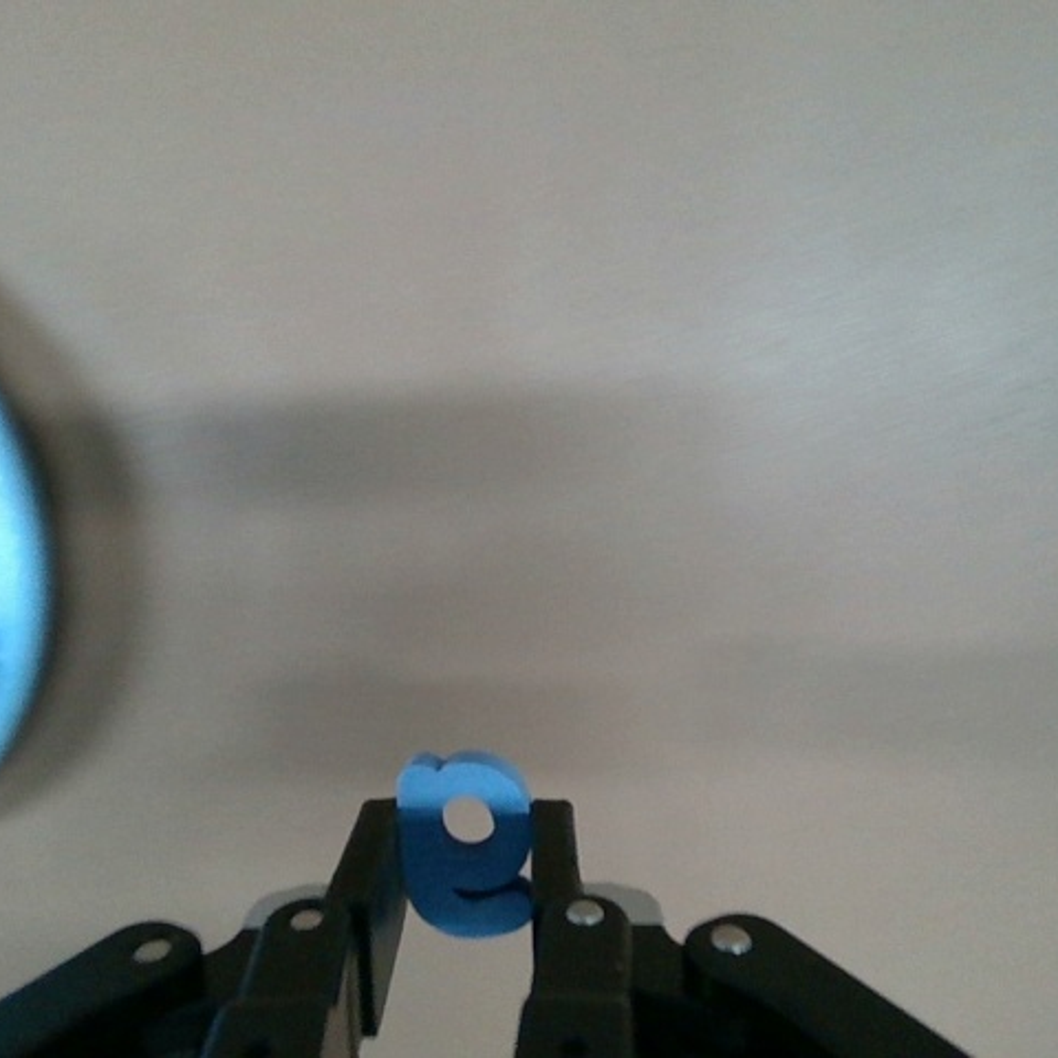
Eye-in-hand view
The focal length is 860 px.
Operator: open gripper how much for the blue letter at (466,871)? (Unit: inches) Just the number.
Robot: 0.9
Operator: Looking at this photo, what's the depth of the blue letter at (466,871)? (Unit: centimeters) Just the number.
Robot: 14.0
